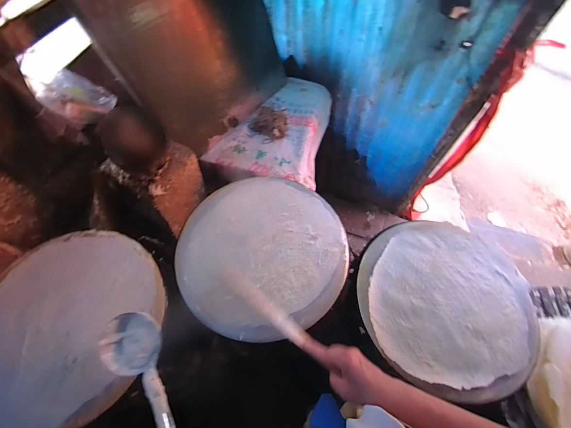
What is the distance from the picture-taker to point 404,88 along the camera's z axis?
3.040 feet

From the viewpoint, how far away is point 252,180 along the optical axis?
69.3 cm

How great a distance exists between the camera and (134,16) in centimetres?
64.6

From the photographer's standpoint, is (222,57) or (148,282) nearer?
(148,282)

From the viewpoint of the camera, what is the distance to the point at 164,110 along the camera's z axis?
788 mm

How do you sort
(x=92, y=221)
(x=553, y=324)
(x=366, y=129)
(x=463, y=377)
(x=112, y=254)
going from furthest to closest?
(x=366, y=129) > (x=92, y=221) > (x=553, y=324) > (x=112, y=254) > (x=463, y=377)

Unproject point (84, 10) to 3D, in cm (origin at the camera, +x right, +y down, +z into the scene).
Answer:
(-42.5, -43.0, 58.3)

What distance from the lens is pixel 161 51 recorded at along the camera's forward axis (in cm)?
72.2

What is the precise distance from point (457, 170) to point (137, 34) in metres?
2.464

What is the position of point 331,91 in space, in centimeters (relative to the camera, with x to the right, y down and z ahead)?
(17.9, -47.7, 107.9)

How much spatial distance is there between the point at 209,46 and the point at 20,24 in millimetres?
417

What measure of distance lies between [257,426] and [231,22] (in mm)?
1279

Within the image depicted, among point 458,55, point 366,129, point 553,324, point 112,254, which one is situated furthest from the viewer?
point 366,129

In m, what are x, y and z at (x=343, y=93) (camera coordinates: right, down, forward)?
(0.223, -0.465, 1.068)

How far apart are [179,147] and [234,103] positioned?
0.261 metres

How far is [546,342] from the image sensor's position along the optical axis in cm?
64.2

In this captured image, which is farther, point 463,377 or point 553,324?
point 553,324

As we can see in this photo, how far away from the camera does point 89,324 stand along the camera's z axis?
533mm

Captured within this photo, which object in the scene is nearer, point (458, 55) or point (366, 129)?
point (458, 55)

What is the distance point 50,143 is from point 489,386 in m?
1.077

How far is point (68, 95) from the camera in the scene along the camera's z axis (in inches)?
29.20

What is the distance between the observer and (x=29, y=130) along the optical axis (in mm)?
620

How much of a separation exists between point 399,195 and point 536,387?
96.6 cm
